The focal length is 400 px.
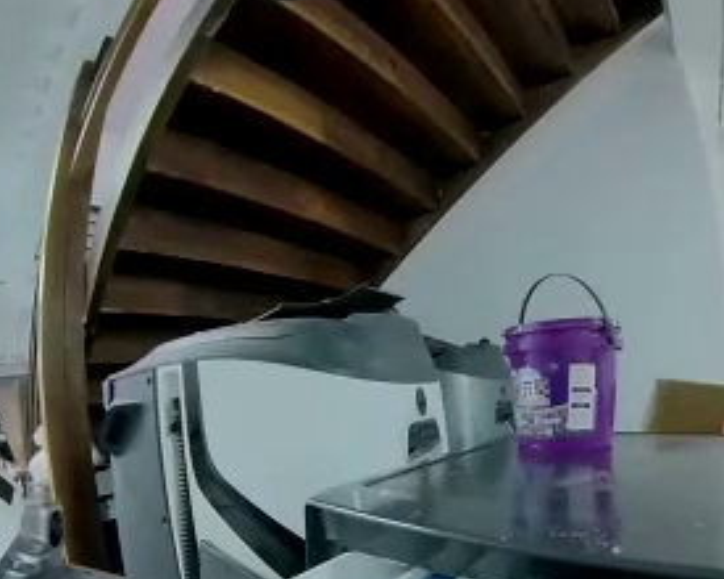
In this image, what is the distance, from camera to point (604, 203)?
1498 millimetres

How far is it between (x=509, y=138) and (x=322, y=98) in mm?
838

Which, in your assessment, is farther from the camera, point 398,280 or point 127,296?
point 398,280

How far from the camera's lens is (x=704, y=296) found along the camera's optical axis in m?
1.213

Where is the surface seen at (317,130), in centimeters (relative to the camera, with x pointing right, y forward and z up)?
(-15.4, 140.2, 53.4)

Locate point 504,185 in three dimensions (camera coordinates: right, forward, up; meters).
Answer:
(0.606, 1.763, 0.484)

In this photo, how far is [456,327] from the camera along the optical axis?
1783 millimetres

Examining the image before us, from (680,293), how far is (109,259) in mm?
2005

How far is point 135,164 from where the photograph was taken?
1133mm

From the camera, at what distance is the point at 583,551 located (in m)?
0.146

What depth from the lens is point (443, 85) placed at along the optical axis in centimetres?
157.6

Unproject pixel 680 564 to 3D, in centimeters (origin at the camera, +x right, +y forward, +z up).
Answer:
(14.3, 11.2, -11.3)

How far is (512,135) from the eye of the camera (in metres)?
1.762

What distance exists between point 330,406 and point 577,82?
5.954 feet

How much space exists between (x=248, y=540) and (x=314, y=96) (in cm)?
135.0

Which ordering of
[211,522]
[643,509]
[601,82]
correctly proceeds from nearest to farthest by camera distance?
[643,509] → [211,522] → [601,82]

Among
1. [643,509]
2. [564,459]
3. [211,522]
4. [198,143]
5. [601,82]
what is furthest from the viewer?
[601,82]

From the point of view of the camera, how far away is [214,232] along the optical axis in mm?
1549

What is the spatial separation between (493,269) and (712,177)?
38.68 inches

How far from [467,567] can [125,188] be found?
1.313 meters

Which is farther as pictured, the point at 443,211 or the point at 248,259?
the point at 443,211

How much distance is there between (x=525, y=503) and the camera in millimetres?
238

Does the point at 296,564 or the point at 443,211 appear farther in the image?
the point at 443,211
